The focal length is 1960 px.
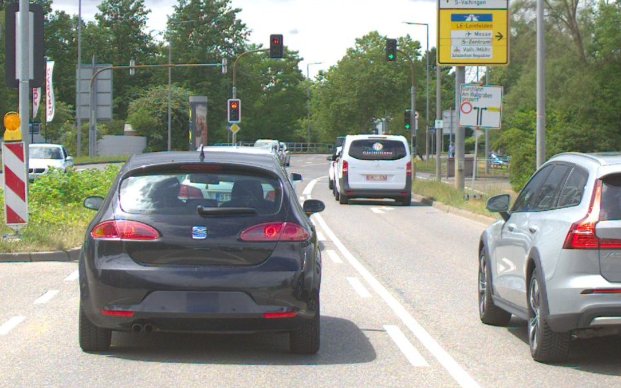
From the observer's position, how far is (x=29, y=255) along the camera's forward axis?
2376cm

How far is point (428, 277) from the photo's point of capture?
889 inches

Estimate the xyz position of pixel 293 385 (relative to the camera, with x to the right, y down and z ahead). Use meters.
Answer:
(-0.11, 1.20, 12.44)

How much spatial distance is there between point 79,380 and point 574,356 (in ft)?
11.0

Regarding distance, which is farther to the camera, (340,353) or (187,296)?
(340,353)

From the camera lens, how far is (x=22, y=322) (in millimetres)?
16232

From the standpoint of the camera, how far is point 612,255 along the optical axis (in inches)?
503

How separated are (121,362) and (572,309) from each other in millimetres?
3129

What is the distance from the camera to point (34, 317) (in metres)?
16.9

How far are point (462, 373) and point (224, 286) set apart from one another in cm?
171

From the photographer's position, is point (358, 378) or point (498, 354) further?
point (498, 354)

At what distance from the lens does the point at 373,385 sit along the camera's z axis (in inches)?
496

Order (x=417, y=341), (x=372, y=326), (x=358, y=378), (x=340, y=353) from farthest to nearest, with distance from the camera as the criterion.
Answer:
1. (x=372, y=326)
2. (x=417, y=341)
3. (x=340, y=353)
4. (x=358, y=378)

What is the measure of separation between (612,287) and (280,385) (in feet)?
7.43

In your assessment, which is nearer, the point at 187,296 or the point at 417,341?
the point at 187,296

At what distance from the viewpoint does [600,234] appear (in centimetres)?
1293

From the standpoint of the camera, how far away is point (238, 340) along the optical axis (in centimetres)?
1342

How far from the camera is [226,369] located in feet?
43.6

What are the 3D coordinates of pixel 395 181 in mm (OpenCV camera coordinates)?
(2200, -319, 50997)

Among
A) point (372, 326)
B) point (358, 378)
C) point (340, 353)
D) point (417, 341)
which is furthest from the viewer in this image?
point (372, 326)

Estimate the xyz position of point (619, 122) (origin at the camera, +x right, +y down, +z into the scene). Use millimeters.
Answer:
(11998, -2733, 76563)

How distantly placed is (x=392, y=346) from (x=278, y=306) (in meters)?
2.11

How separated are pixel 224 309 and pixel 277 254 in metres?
0.52
